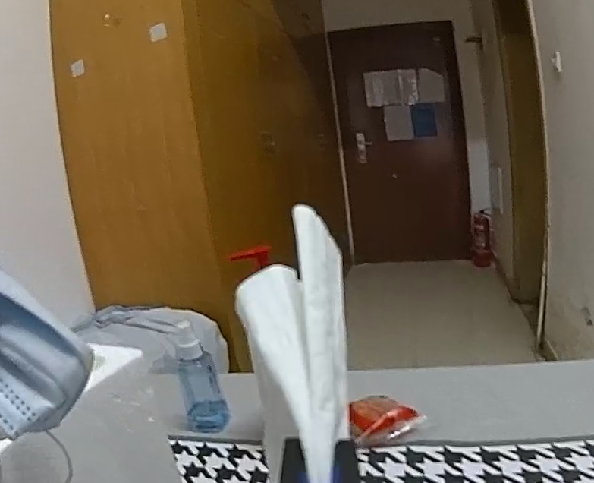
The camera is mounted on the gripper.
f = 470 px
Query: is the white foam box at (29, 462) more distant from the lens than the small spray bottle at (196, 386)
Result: No.
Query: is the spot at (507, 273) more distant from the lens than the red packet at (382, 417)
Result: Yes.
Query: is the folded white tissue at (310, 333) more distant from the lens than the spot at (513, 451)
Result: No.
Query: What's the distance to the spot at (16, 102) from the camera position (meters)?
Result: Around 1.393 m.
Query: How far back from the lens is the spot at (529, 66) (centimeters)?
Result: Around 232.4 cm.
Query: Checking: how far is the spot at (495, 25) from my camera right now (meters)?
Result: Around 2.507 m.
